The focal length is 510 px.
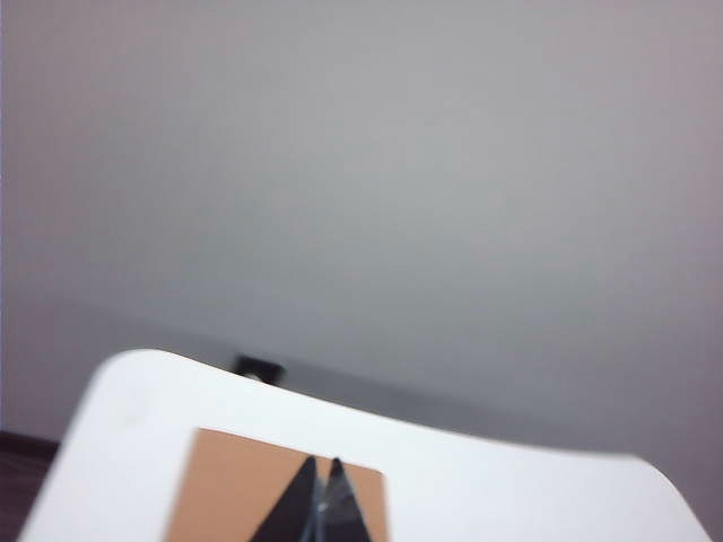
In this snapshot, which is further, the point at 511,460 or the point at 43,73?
the point at 43,73

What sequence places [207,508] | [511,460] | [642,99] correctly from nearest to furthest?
[207,508]
[511,460]
[642,99]

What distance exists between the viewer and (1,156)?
2.278 feet

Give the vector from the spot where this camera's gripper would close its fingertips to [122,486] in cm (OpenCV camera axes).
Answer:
(-17.1, 11.7, 27.9)

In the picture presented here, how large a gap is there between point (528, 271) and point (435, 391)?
0.318 metres

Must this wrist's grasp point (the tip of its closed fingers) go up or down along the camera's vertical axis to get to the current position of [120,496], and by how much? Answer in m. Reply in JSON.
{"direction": "down", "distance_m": 0.122}

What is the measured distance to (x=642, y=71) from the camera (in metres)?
0.688

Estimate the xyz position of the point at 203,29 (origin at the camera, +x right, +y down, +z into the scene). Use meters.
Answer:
(-0.202, -0.293, 0.623)

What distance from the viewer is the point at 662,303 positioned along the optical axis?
3.075 ft

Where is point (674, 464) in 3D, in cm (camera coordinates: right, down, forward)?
(72.1, 45.7, 122.1)

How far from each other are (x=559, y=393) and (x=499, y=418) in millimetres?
133

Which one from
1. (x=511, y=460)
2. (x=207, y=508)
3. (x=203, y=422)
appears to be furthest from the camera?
(x=511, y=460)

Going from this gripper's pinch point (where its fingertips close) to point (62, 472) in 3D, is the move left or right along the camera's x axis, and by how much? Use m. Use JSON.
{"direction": "left", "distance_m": 0.209}

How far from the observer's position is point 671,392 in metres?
1.078

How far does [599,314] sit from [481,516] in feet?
1.842

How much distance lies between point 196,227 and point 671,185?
73.1 centimetres

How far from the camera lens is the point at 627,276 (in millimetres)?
893

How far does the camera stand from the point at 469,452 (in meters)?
0.565

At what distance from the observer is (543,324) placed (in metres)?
0.945

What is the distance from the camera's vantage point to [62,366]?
3.018ft

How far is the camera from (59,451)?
1.042 m

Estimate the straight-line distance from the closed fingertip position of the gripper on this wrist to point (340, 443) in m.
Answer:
0.425

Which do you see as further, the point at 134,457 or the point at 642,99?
the point at 642,99

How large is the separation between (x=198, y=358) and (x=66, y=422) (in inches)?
12.70

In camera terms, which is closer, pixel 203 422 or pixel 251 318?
pixel 203 422

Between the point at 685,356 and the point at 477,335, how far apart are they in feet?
1.429

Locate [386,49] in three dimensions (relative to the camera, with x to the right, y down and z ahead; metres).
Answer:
(0.020, -0.282, 0.649)
